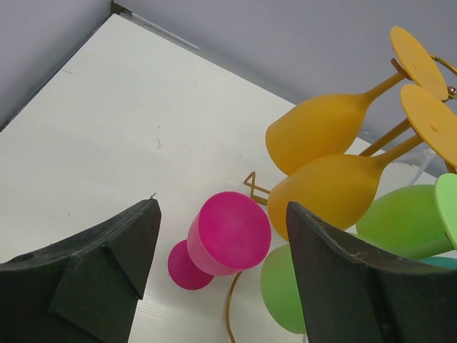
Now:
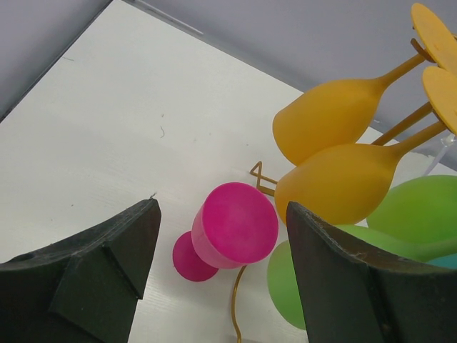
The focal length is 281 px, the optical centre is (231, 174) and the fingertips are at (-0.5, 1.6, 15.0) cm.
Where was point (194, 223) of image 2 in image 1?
[189, 231]
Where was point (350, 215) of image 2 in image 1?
[340, 222]
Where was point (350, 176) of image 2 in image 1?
[339, 185]
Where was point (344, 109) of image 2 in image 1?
[332, 122]
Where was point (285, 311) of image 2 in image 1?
[279, 316]
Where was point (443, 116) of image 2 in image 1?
[419, 131]
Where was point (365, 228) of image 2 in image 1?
[352, 234]
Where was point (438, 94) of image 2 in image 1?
[415, 110]
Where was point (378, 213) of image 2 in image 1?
[365, 221]
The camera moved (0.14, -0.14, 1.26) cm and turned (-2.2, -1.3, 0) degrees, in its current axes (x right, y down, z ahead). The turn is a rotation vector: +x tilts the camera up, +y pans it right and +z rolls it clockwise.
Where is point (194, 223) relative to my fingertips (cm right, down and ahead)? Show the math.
In image 1: (189, 231)
Lens distortion: small
With the camera's turn undone = (189, 231) rotated by (2.2, 1.3, 0) degrees = (196, 220)
Shift in y = 220 - 223 = -3 px, too small to triangulate
Estimated depth ≈ 29.6 cm
Right of the camera = (x - centre x) * depth / focal length = (194 - 231) * 29.6 / 281 = -3.9 cm
Down from the camera = (y - centre y) * depth / focal length = (223 - 174) * 29.6 / 281 = 5.2 cm
From the fingertips = (right, down, depth) - fingertips = (-3.9, 5.2, 29.6) - (-0.5, 1.6, 15.0) = (-3.4, 3.6, 14.6) cm
Between the fingers? no
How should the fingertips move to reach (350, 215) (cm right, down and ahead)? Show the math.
In image 1: (340, 222)
Lens distortion: small
With the camera's turn undone = (340, 222) rotated by (2.2, 1.3, 0) degrees = (347, 211)
Shift in y = 211 - 215 = -4 px, too small to triangulate
Estimated depth ≈ 23.8 cm
Right of the camera = (x - centre x) * depth / focal length = (350 - 231) * 23.8 / 281 = 10.1 cm
Down from the camera = (y - centre y) * depth / focal length = (215 - 174) * 23.8 / 281 = 3.5 cm
From the fingertips = (right, down, depth) - fingertips = (10.1, 3.5, 23.8) - (-0.5, 1.6, 15.0) = (10.6, 1.9, 8.8) cm
Between the fingers? no
